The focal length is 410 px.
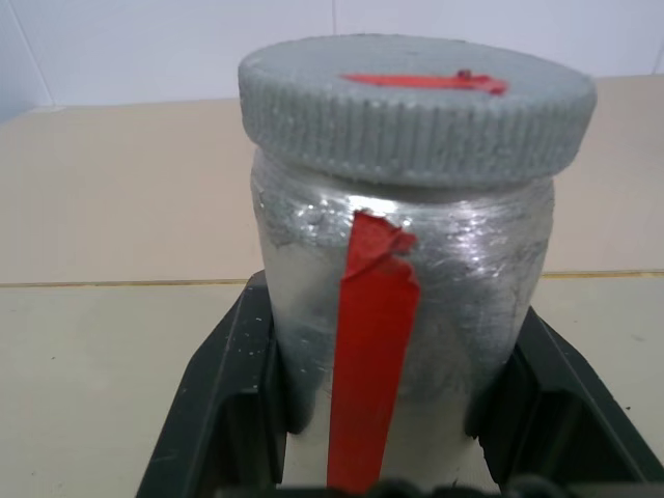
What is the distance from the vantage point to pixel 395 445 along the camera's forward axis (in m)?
0.065

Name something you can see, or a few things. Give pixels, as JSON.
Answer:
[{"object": "jar", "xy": [400, 311]}, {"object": "grey lid", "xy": [415, 109]}]

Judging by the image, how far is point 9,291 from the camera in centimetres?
20.0

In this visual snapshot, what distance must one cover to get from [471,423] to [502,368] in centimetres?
1.2

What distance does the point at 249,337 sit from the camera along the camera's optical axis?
6.4cm

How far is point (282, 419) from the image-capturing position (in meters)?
0.070

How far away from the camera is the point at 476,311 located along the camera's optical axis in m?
0.056

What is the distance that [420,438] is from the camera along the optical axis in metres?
0.065

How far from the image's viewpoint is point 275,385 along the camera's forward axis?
6.3 cm

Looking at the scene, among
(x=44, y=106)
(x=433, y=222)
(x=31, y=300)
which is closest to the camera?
(x=433, y=222)

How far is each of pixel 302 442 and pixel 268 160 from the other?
50 mm

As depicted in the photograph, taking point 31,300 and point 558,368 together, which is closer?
point 558,368

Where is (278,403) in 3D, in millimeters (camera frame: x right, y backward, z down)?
(-9, -66, 25)

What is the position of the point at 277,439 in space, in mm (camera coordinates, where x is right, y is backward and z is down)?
(-9, -67, 31)

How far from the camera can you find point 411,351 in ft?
0.184

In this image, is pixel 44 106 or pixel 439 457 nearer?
pixel 439 457
